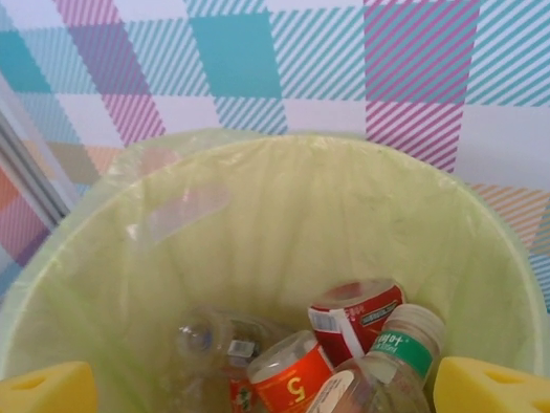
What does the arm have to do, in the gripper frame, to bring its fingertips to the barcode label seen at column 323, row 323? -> 1.9 in right, 5.3 in down and 7.2 in forward
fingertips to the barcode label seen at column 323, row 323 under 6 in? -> no
